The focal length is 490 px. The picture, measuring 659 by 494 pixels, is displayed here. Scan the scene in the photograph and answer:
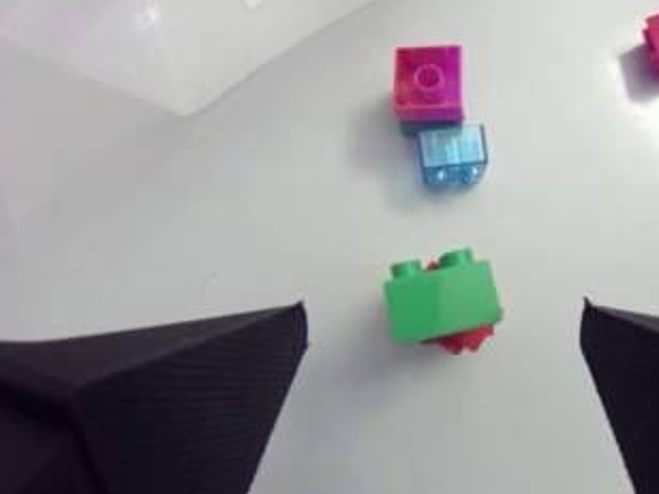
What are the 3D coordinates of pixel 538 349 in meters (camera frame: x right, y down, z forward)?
(0.104, 0.055, 0.228)

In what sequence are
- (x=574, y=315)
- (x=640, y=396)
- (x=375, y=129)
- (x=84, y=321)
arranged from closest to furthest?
(x=640, y=396) < (x=574, y=315) < (x=375, y=129) < (x=84, y=321)

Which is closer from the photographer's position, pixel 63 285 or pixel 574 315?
pixel 574 315

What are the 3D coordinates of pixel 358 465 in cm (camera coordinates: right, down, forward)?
(1.0, 11.9, 24.6)

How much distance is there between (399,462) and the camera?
9.49 inches

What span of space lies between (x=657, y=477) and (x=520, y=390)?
166mm

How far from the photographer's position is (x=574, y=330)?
224 millimetres

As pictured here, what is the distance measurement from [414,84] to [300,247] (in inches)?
4.10

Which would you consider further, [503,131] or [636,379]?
[503,131]

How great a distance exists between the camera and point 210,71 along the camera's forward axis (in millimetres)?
269

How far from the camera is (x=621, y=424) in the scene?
3.41 inches

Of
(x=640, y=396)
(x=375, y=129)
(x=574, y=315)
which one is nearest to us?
(x=640, y=396)

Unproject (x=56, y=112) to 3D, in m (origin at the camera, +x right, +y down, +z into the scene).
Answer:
(-0.210, -0.090, 0.314)

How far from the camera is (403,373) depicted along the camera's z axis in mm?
244

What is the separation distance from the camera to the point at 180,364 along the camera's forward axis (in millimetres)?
74

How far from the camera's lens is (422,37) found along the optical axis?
0.831 ft

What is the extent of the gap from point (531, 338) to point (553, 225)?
6.0cm

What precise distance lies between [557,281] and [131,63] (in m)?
0.240

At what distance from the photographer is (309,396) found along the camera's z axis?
25.4 cm

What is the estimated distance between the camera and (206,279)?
273 mm

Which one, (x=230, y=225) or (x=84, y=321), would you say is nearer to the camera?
(x=230, y=225)

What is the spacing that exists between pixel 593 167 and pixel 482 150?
0.070 m

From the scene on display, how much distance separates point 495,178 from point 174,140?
0.626 feet
